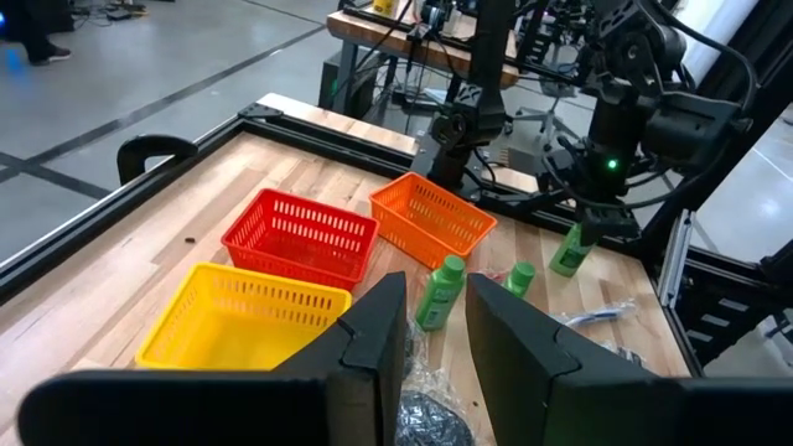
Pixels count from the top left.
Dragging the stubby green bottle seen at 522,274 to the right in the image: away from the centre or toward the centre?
Away from the centre.
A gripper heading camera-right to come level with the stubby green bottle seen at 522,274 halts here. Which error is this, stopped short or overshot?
Stopped short.
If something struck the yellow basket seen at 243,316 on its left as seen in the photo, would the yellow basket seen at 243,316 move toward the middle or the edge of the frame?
The middle.
